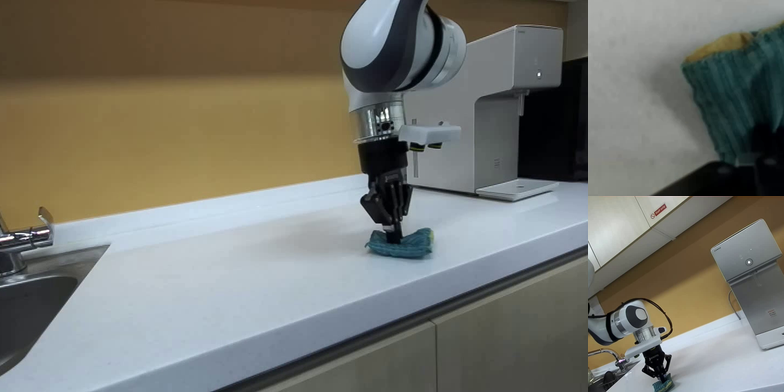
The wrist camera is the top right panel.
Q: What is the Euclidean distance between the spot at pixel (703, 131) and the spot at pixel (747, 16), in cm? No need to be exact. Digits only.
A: 6
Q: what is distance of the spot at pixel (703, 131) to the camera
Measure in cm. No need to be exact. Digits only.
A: 18
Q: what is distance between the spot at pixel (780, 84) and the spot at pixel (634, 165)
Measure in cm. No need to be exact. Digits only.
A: 9
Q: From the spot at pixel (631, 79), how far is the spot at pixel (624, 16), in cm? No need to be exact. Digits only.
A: 3
